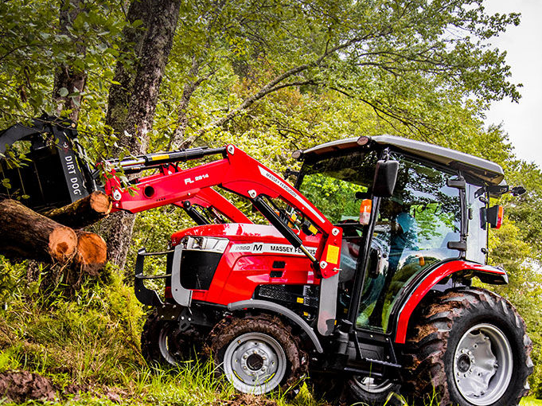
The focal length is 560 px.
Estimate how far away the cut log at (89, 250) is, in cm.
412.1
